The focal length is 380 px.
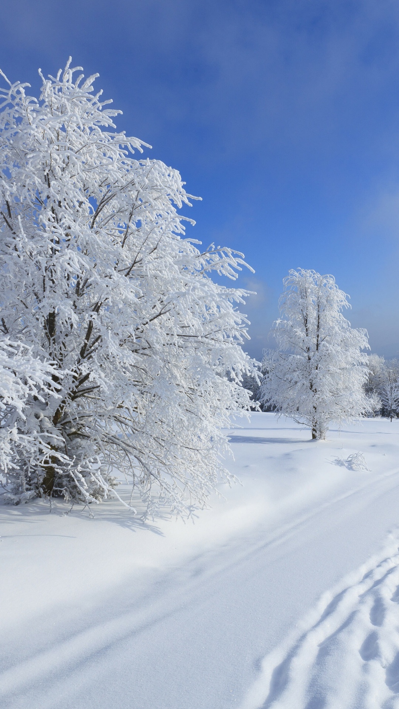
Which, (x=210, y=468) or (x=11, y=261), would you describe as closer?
(x=11, y=261)

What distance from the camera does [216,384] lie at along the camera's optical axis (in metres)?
5.43

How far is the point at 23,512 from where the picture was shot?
5227 millimetres

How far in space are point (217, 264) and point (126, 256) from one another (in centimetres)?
132

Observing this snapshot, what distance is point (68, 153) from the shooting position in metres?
4.76

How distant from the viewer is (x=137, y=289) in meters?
4.70

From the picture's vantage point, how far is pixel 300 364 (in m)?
15.1

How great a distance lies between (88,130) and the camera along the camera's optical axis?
18.3 ft

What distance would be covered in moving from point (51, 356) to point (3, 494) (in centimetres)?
235

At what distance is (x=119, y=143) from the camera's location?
5.66 metres

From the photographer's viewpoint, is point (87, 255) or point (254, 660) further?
point (87, 255)

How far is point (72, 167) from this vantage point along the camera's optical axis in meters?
5.29

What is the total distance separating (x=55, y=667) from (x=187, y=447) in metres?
3.21

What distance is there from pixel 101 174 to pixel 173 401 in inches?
141

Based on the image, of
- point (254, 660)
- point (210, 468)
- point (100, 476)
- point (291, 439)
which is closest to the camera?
point (254, 660)

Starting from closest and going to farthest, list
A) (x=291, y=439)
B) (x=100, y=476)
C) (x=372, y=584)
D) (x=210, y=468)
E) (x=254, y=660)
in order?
(x=254, y=660)
(x=372, y=584)
(x=100, y=476)
(x=210, y=468)
(x=291, y=439)

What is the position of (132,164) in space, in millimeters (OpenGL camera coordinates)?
(-1007, 2843, -5664)

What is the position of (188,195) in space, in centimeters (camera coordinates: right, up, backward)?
(-17, 247, -589)

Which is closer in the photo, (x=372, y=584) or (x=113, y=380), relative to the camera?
(x=372, y=584)

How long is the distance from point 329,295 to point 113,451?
1213cm

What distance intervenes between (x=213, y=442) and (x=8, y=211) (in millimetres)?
4414

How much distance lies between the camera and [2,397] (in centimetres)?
481

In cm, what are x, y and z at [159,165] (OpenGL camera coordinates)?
(-57, 271, -543)
